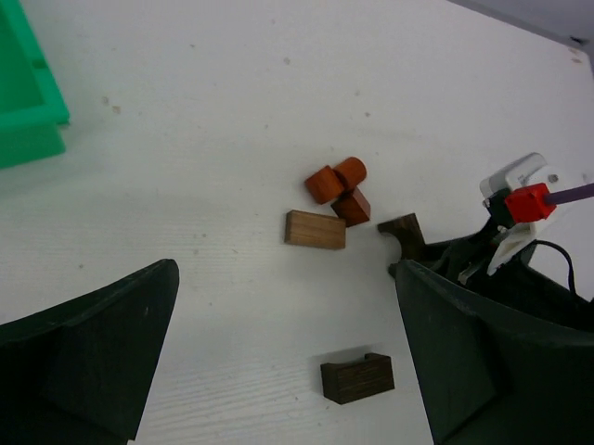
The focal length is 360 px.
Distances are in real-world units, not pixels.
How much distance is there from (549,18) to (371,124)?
1.651 ft

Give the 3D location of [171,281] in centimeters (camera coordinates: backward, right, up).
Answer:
(-14.5, -5.3, -2.3)

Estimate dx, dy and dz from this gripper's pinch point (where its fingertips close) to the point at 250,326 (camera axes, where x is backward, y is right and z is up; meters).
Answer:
(-0.167, -0.038, -0.064)

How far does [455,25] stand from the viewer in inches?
21.35

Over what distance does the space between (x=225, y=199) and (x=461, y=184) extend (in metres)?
0.323

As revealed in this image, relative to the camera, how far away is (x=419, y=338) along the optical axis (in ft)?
0.397

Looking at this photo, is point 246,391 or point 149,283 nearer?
point 149,283

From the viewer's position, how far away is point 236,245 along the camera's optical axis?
0.325 meters

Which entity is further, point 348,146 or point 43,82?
point 348,146

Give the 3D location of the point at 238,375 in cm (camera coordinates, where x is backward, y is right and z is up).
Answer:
(-30.3, -5.4, -12.6)

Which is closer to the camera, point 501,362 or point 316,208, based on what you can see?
point 501,362

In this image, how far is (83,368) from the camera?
0.087 m

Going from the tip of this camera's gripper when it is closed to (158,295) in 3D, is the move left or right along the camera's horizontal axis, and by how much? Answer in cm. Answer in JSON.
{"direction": "left", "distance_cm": 4.5}

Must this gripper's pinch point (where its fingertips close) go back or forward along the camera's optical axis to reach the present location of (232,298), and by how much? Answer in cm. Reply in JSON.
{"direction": "forward", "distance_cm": 16.6}

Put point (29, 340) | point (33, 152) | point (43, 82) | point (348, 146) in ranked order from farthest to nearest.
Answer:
point (348, 146) > point (33, 152) > point (43, 82) > point (29, 340)

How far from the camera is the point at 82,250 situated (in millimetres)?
272

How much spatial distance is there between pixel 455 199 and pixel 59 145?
0.431m

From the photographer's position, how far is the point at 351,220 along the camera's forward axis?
365mm

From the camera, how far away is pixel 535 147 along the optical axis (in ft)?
1.891

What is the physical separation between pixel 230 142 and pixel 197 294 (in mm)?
144

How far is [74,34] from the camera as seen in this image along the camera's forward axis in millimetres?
301

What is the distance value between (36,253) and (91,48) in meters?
0.178

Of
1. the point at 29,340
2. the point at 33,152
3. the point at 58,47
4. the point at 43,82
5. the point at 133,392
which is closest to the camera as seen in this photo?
the point at 29,340

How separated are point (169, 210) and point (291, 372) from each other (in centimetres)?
17.8

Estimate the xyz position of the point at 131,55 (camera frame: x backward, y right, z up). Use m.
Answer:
(-0.318, -0.153, 0.151)

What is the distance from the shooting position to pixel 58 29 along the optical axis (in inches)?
11.68

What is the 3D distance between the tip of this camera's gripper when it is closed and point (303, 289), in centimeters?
20.1
